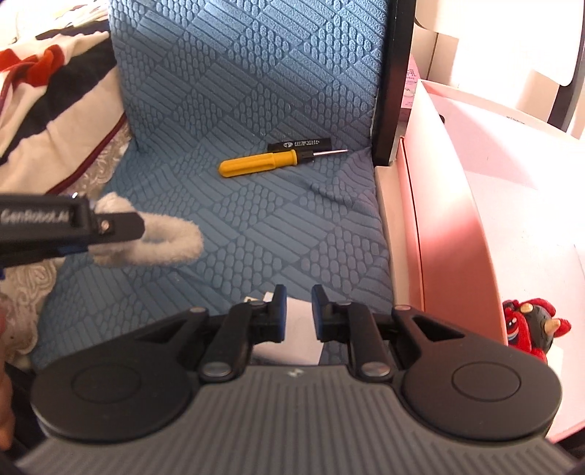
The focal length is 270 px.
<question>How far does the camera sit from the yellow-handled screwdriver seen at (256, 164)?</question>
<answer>Approx. 32.2 centimetres</answer>
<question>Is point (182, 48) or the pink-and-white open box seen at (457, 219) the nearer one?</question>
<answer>The pink-and-white open box seen at (457, 219)</answer>
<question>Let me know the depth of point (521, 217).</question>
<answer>Approx. 28.2 centimetres</answer>
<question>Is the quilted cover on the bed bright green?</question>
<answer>No, the quilted cover is blue.</answer>
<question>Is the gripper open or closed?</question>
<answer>Open</answer>
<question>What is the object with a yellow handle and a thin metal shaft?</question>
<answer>A screwdriver</answer>
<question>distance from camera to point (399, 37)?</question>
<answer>Approx. 22.9 centimetres</answer>
